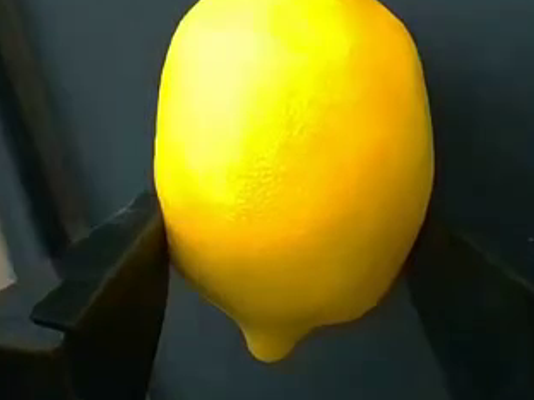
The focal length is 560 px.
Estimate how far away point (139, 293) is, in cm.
8.3
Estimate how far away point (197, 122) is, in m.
0.08
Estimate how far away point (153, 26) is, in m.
0.18
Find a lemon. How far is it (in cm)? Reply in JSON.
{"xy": [291, 144], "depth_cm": 7.8}
